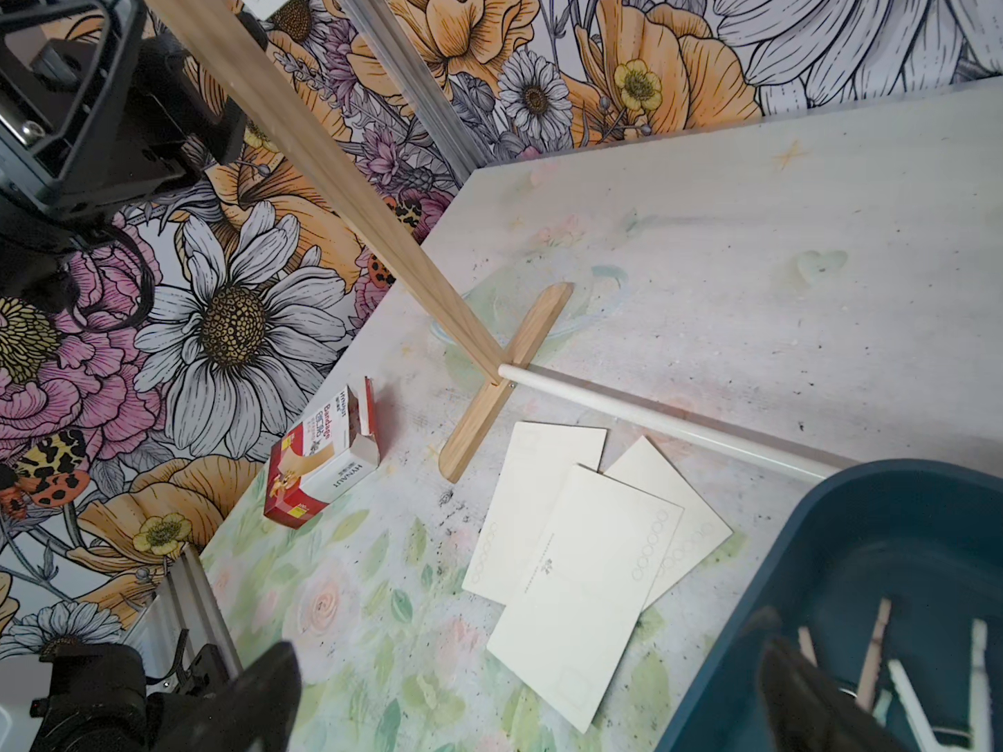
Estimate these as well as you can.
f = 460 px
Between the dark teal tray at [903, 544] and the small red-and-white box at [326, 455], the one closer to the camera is the dark teal tray.
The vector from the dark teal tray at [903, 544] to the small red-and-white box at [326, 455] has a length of 492 mm.
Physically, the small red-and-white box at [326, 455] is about 157 mm in length.
